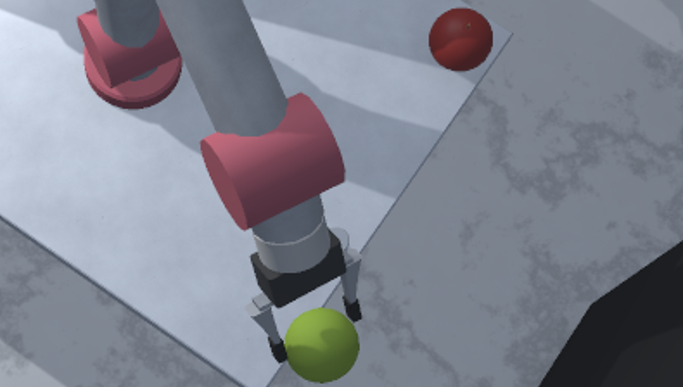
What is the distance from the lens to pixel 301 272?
130.3cm

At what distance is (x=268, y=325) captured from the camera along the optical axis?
1.339 metres

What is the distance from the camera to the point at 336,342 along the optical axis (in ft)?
4.485

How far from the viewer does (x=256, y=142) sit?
119.3cm

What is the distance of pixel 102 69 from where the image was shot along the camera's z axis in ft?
5.196

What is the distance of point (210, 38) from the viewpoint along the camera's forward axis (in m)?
1.182

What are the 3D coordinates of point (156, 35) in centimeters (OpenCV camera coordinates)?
(-21.3, -18.3, 156.5)

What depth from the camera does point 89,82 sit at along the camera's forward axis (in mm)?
1663

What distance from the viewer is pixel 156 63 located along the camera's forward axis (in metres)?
1.591

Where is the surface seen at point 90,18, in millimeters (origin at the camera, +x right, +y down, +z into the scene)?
(-289, -203, 1560)

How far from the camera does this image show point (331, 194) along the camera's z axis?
167.1 centimetres
